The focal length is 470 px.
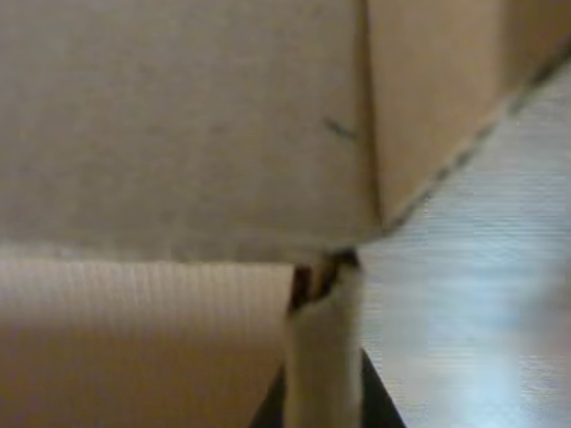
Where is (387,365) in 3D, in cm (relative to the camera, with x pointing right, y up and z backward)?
(4.1, -6.1, -18.6)

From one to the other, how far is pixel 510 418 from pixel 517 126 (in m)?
0.13

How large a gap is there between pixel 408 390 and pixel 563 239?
0.285 feet

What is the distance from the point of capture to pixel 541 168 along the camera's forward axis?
154 millimetres

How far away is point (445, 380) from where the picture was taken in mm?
188

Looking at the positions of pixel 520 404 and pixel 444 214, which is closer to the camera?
pixel 444 214

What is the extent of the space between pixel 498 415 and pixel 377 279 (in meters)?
0.09

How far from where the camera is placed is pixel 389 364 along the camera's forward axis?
7.33 inches

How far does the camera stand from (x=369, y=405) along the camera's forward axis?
0.07 meters

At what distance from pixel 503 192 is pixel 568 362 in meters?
0.09

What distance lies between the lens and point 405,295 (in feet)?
0.57

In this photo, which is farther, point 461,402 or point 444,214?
point 461,402

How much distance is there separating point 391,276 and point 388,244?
0.01 meters

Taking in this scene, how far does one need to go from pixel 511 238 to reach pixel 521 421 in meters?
0.09

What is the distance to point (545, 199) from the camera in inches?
6.20

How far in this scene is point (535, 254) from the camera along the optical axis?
0.17 m

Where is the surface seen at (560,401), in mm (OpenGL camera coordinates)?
(119, -82, -190)

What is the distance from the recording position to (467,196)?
15.9 cm

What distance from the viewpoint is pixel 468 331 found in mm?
179

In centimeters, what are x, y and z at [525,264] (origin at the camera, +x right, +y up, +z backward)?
(9.1, -1.9, -16.7)
